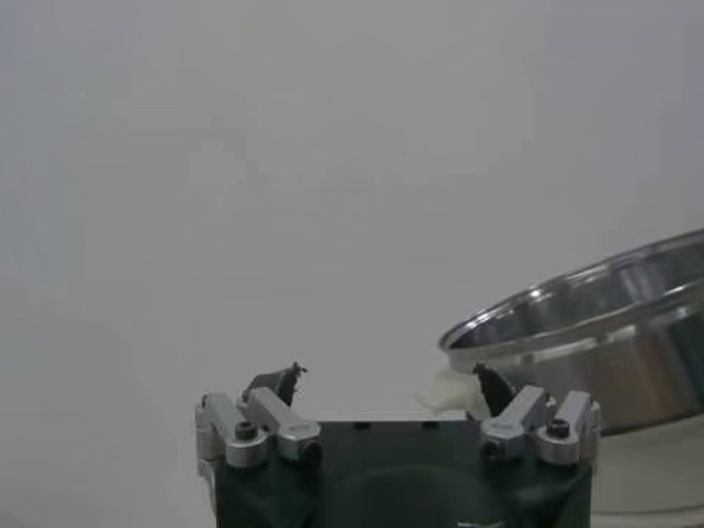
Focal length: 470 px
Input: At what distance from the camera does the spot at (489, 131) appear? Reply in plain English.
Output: That's 30.9 inches.
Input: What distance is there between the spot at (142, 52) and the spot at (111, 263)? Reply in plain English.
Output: It comes to 12.2 inches.
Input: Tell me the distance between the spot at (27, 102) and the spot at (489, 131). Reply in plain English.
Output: About 27.2 inches.
